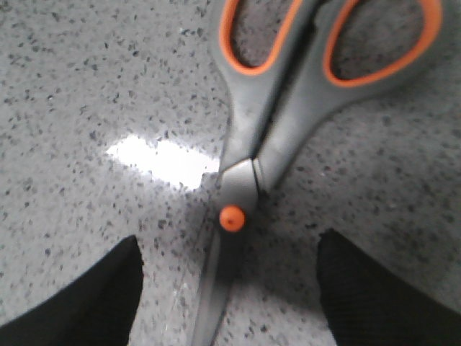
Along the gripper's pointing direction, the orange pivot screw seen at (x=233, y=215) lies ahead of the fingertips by 25 mm.
